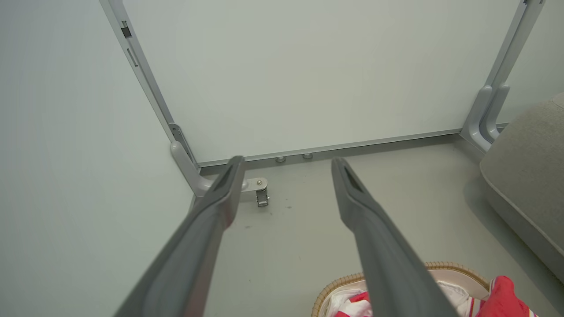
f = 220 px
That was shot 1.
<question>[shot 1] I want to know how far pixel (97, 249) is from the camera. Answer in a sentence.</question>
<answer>The range from the camera to pixel (97, 249) is 27.6 cm.</answer>
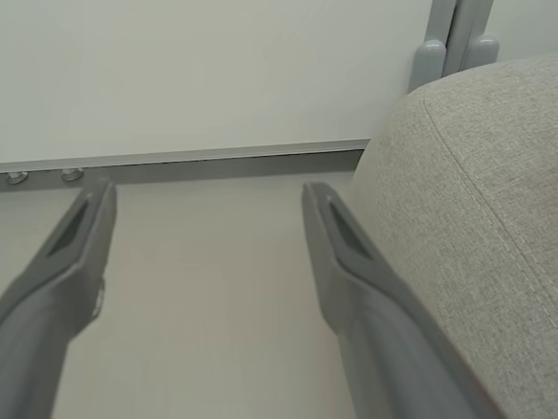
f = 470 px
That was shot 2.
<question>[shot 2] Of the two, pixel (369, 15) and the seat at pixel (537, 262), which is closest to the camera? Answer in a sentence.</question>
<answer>Between pixel (369, 15) and the seat at pixel (537, 262), the one closer to the camera is the seat at pixel (537, 262).</answer>
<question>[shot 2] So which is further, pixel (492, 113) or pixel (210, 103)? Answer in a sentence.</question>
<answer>Out of pixel (492, 113) and pixel (210, 103), the one further from the camera is pixel (210, 103).</answer>
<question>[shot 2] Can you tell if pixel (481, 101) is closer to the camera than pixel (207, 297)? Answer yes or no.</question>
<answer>yes</answer>
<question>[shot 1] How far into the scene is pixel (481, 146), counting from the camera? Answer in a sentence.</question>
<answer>Relative to the camera, pixel (481, 146) sits at a depth of 68.9 cm.</answer>
